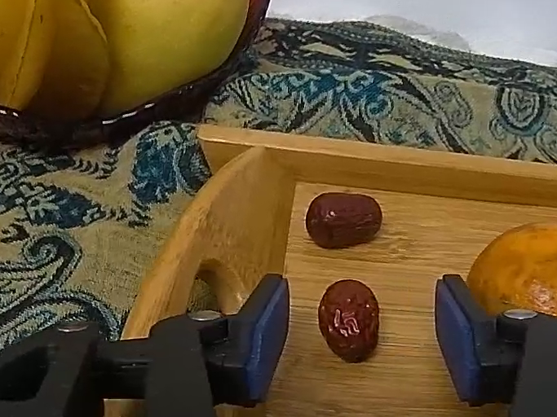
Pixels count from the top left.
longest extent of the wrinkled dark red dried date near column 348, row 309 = 0.026 metres
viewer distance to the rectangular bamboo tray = 0.202 metres
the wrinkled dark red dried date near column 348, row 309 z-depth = 0.184 metres
